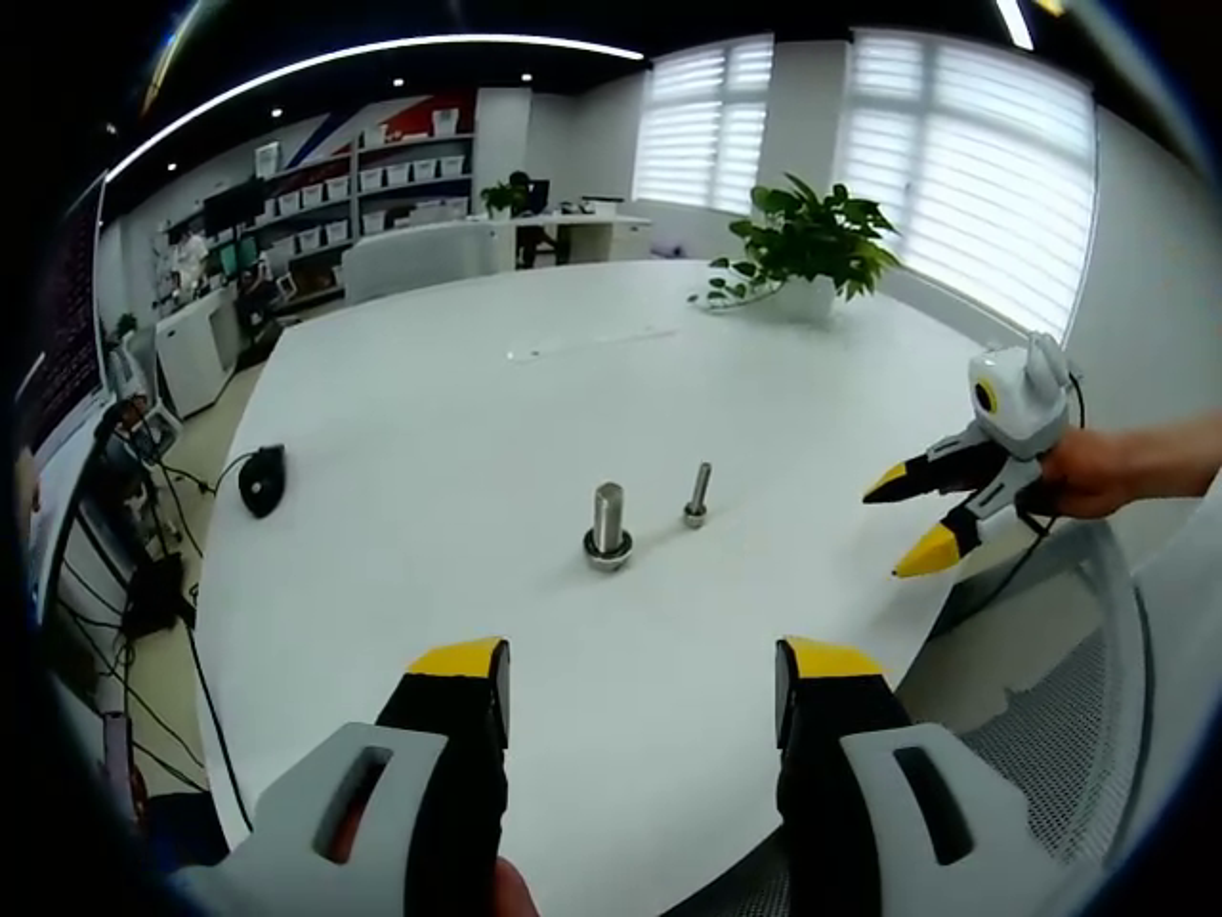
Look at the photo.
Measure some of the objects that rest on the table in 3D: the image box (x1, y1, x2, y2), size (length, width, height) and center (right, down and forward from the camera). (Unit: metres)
small metal bolt: [582, 481, 632, 571]; [0.032, 0.021, 0.068]; [-0.002, 0.052, 0.278] m

